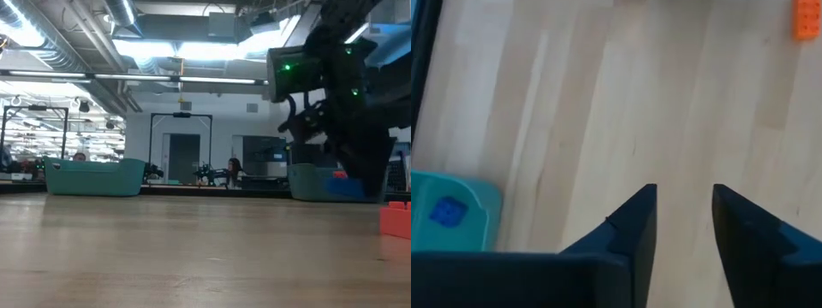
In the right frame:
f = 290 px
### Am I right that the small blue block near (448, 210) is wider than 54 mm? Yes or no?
No

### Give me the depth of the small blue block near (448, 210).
387 mm

